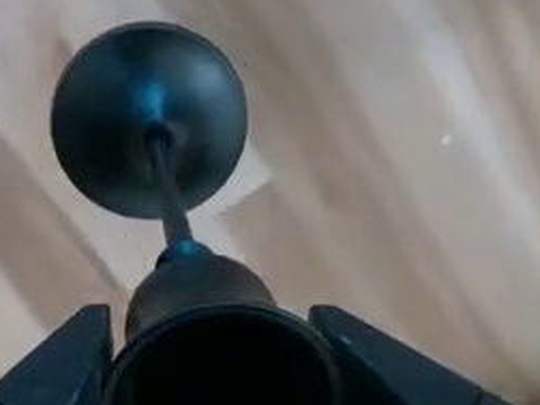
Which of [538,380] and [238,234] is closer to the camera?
[238,234]

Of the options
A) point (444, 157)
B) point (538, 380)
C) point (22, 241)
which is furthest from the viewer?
point (538, 380)

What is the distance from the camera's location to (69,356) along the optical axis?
8.2cm

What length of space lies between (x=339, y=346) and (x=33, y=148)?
25.0 centimetres

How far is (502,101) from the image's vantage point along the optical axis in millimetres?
344

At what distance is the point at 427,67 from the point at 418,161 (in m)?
0.044

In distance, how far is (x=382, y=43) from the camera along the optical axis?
32.8 centimetres

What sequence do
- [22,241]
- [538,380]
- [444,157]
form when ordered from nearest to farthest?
1. [22,241]
2. [444,157]
3. [538,380]

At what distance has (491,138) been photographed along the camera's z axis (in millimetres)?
347

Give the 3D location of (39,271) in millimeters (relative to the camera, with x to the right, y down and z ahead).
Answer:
(-111, 33, 321)

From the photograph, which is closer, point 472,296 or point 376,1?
point 376,1

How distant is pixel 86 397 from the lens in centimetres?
7.6

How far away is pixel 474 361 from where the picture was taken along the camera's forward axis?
0.371 metres

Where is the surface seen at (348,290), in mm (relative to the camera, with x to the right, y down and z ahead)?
(37, 43, 351)

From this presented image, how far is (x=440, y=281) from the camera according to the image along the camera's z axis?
14.12 inches

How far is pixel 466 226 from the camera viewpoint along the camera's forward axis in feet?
1.163

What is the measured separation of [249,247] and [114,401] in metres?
0.250

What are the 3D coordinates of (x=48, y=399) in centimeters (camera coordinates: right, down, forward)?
(-2.3, 2.1, 7.0)

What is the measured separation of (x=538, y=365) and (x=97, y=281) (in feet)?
0.749

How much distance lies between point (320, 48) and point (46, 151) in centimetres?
13.4

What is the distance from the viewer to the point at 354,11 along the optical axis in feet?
1.059

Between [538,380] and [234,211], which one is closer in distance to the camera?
[234,211]

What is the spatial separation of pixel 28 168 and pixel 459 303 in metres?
0.221
